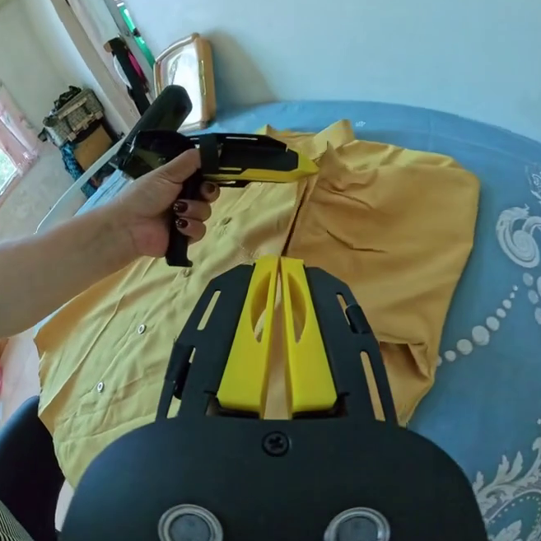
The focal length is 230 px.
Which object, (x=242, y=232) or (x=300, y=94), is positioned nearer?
(x=242, y=232)

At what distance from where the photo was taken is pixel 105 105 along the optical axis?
4.828 ft

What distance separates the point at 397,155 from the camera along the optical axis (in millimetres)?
335

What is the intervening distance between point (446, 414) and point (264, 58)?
37.08 inches

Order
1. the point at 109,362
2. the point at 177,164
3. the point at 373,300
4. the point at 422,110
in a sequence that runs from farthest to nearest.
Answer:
the point at 422,110
the point at 109,362
the point at 373,300
the point at 177,164

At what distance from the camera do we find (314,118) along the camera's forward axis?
1.699 feet

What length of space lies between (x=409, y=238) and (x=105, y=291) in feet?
1.803

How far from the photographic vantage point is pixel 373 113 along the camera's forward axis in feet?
1.479

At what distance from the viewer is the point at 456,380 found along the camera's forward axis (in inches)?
6.50

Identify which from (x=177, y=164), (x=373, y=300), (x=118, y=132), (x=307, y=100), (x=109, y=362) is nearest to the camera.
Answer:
(x=177, y=164)

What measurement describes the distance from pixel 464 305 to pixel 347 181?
22.4 centimetres

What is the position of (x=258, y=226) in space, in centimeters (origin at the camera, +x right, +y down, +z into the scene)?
(-2.0, -6.8, 35.8)

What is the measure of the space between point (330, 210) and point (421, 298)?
0.544ft

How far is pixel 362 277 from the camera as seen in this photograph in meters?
0.249

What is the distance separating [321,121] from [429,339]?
539 mm

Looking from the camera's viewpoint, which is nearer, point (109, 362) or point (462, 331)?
point (462, 331)

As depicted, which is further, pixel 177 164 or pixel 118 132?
pixel 118 132

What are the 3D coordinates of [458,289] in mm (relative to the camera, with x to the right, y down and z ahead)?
(211, 22, 209)

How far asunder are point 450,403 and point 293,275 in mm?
209

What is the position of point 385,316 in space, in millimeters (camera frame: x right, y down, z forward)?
(111, 45, 204)

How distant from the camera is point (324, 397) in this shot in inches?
2.37

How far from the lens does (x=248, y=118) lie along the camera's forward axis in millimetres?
667

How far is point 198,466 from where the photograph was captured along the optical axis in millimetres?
40
